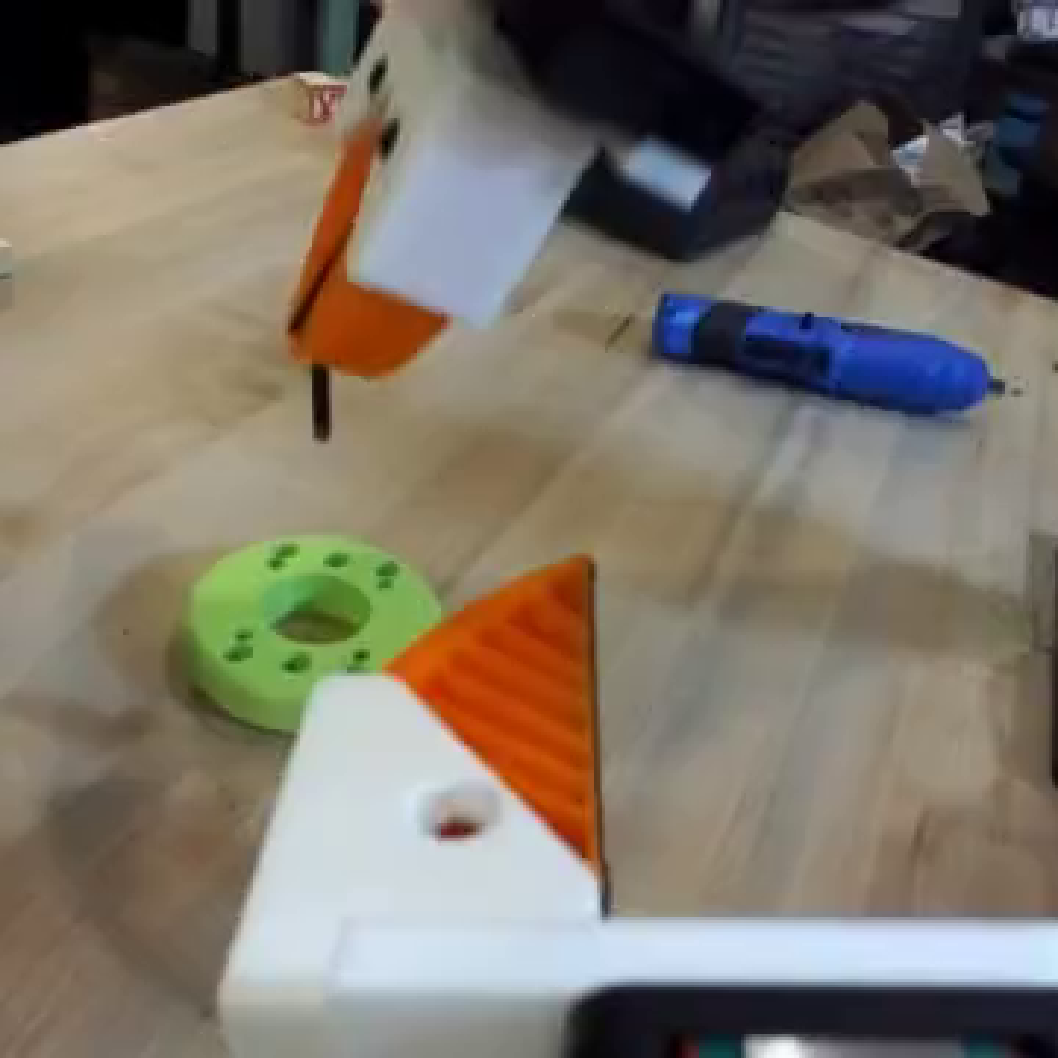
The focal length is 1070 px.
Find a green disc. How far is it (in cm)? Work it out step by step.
Pixel: (307, 606)
Edges: (197, 686), (387, 552)
Size in the image = √((387 − 197)² + (686 − 552)²) = 232 px
True size ≈ 8.8 cm
Depth = focal length × true size ÷ size in the image = 1070 × 8.8 ÷ 232 = 40.6 cm
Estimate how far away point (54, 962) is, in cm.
28.5
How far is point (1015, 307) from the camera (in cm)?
86.6
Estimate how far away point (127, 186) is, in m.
0.703
